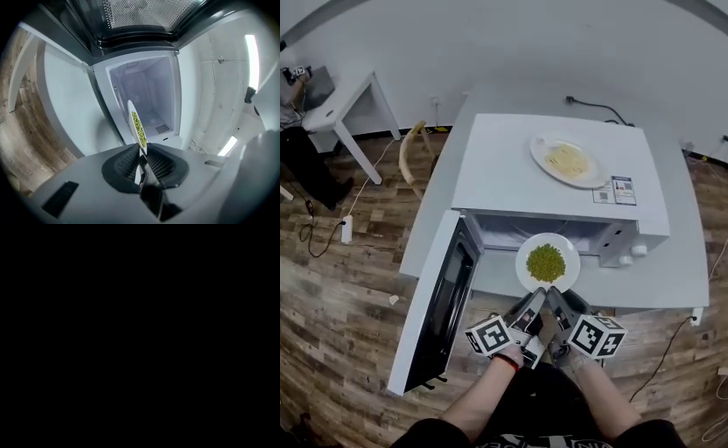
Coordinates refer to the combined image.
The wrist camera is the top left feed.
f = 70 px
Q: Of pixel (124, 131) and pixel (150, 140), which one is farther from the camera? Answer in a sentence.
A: Pixel (150, 140) is farther.
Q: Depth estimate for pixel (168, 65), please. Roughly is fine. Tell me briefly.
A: Depth: 166 mm.
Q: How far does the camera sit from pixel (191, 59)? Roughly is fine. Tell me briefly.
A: Estimated at 1186 mm.
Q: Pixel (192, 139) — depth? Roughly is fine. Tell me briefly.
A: Roughly 2428 mm from the viewpoint.
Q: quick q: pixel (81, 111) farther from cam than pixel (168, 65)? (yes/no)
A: No
